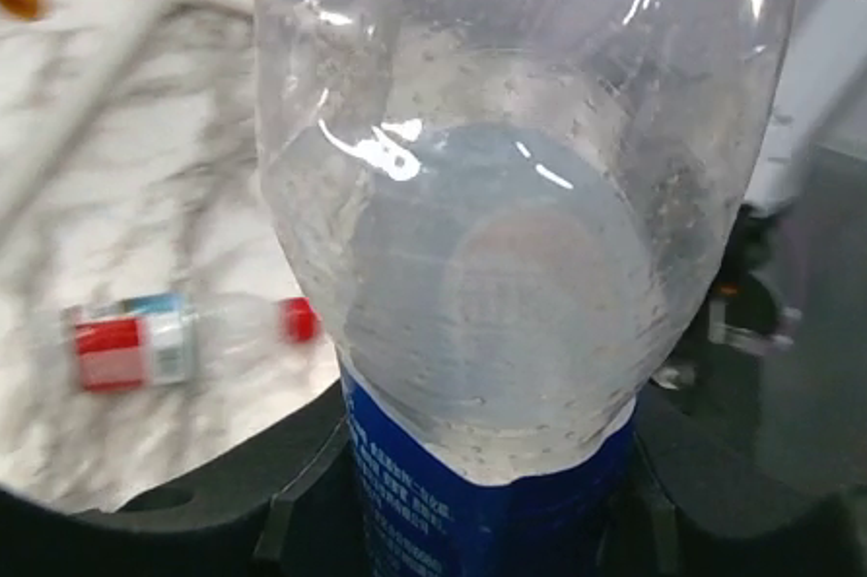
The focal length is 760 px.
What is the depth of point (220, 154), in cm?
63.6
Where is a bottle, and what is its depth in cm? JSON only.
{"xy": [162, 339], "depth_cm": 47.1}
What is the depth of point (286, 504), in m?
0.073
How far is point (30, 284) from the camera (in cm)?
52.8
